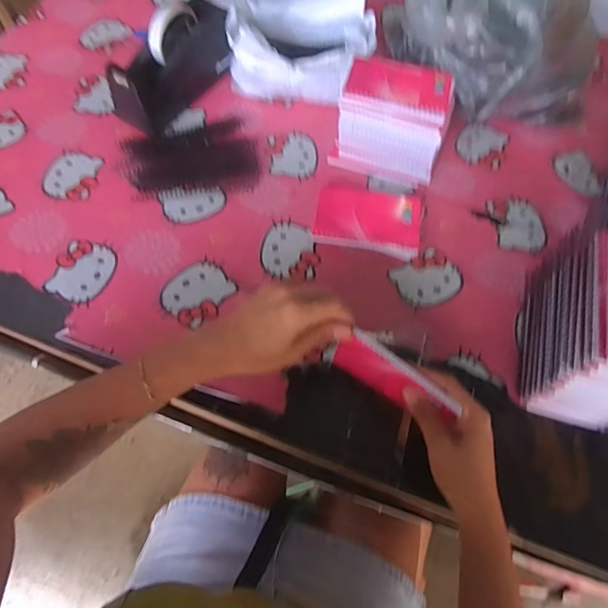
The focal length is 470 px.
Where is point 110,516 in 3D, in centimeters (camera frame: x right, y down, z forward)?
(-52.7, 56.6, 132.9)

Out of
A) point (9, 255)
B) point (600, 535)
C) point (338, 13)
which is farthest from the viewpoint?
point (338, 13)

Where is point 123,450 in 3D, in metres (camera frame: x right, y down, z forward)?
(-0.510, 0.402, 1.363)

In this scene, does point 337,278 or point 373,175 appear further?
point 373,175

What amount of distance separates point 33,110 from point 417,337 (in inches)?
25.73

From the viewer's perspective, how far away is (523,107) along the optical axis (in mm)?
654

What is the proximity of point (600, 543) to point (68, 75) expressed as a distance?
0.930 m

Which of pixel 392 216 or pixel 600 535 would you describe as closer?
pixel 600 535

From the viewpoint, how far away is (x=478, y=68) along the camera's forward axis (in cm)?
59.6

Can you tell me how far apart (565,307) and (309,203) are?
0.329 meters

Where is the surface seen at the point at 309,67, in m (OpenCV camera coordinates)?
(0.007, -0.331, 0.617)

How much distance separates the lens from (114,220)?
603 millimetres

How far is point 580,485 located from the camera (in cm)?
49.0

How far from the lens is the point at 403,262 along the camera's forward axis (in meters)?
0.586

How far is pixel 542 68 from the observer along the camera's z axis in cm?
60.5

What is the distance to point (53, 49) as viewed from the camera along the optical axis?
746 millimetres

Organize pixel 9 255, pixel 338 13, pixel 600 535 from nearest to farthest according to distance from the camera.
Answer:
1. pixel 600 535
2. pixel 9 255
3. pixel 338 13

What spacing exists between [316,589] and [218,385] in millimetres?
278

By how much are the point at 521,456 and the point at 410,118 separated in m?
0.403

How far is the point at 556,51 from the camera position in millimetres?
597

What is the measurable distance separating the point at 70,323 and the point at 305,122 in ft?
1.410

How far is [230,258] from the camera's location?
1.918ft

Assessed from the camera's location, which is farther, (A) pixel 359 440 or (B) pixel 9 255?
(B) pixel 9 255
